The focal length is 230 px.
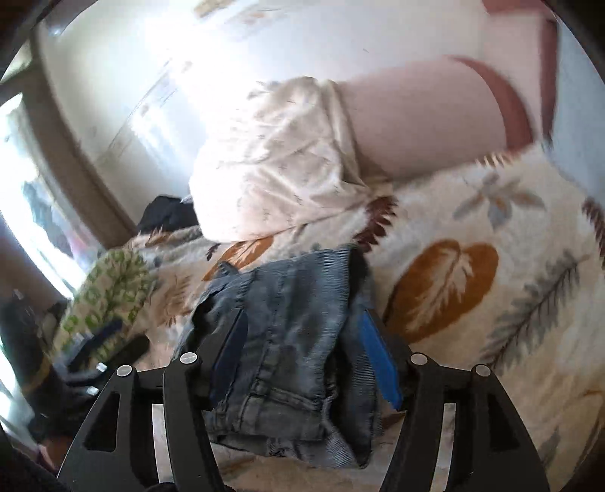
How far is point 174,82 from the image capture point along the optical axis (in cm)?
59.1

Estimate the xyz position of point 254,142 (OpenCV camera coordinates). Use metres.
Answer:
(-0.091, -0.219, 0.420)

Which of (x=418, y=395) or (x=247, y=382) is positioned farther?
(x=247, y=382)

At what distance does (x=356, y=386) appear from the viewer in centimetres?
14.1

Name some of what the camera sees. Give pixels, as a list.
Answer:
- bright window (34, 211)

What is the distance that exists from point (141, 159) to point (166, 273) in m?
0.71

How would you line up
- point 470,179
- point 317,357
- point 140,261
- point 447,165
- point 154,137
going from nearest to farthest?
point 317,357
point 470,179
point 447,165
point 140,261
point 154,137

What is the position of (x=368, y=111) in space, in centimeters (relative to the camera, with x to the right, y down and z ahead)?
(13.3, -27.4, 37.7)

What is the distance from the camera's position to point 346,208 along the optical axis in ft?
1.29

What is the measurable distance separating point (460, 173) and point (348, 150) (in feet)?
0.71

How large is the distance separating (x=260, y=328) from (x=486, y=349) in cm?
20.9

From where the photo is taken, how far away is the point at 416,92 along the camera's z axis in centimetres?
33.4

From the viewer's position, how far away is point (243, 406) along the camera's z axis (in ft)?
0.51

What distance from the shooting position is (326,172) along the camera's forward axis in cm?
36.5

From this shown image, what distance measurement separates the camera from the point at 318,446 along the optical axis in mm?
128

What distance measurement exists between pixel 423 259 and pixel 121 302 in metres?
0.63

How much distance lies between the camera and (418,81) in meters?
0.33

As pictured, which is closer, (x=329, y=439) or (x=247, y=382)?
(x=329, y=439)
